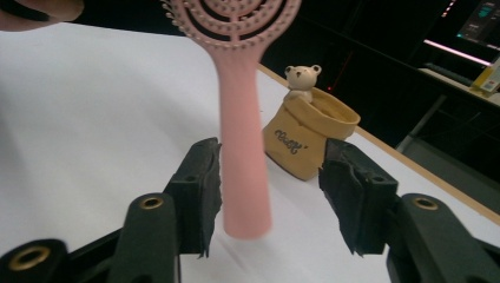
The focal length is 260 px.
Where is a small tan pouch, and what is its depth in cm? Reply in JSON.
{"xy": [307, 145], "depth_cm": 25.1}
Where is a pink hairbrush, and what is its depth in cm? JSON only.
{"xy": [243, 147], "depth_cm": 14.8}
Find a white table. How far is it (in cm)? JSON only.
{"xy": [89, 117], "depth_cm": 24.1}
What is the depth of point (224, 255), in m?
0.173
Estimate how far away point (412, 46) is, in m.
1.357
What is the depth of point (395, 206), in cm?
7.2
